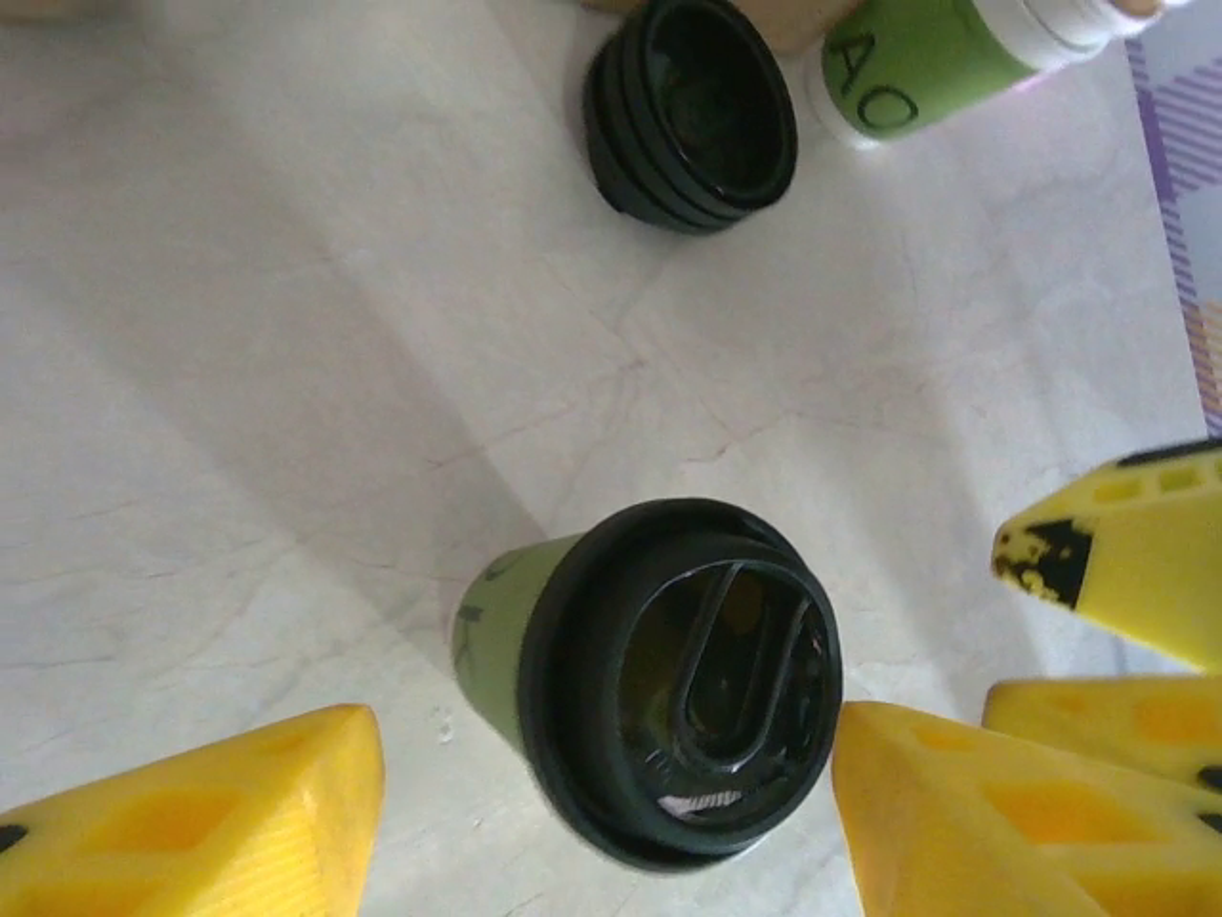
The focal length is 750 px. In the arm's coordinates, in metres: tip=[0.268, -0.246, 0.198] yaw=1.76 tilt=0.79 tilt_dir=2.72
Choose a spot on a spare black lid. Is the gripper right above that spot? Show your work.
Spare black lid: at (688, 115)
Where the gripper would land: (331, 647)
Offset right in the image ~ 0.120 m
Offset up in the image ~ 0.207 m
Image right, in the arm's axes = (cos(yaw), sin(yaw)) = (cos(1.76), sin(1.76)) = (-0.188, 0.982)
Image up, in the arm's axes = (-sin(yaw), cos(yaw)) = (-0.982, -0.188)
Move = offset right * image right + offset up * image up = 0.120 * (-0.188, 0.982) + 0.207 * (-0.982, -0.188) = (-0.226, 0.079) m
Target = tip + move = (0.268, -0.246) + (-0.226, 0.079) = (0.042, -0.167) m
Length of the move = sqrt((-0.226)**2 + 0.079**2) = 0.239 m
Lined up (within 0.02 m)? 0.239 >= 0.02, so no
